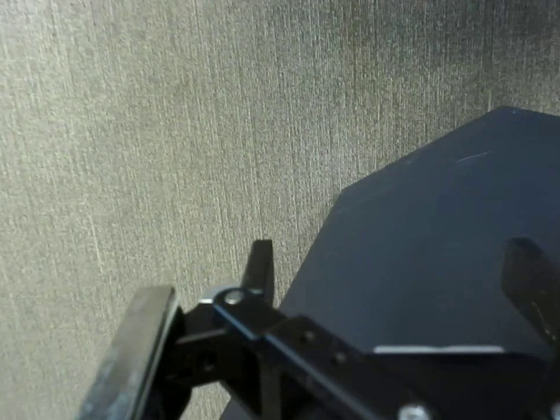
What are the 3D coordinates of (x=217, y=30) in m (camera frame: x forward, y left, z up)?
(0.866, 0.123, 0.359)

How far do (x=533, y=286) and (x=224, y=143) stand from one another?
83.3cm

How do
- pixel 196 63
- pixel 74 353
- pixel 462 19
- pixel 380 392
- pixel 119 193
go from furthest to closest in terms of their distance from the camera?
1. pixel 74 353
2. pixel 119 193
3. pixel 196 63
4. pixel 462 19
5. pixel 380 392

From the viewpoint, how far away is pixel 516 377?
87 mm

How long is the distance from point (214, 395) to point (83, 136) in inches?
27.88

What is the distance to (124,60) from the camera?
3.086 ft

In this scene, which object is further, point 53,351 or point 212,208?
point 53,351

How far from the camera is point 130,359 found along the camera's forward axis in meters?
0.095

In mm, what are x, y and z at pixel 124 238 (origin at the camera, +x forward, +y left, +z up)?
(1065, 372, -68)

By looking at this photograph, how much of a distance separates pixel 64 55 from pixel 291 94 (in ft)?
1.697

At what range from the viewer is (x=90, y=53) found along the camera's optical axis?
3.147 feet

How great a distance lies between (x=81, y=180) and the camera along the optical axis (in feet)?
3.460

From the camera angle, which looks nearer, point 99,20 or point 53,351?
point 99,20

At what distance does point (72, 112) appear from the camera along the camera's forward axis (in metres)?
1.011

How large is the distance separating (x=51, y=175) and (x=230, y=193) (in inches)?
17.92

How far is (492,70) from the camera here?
2.425ft

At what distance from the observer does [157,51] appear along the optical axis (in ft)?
3.000
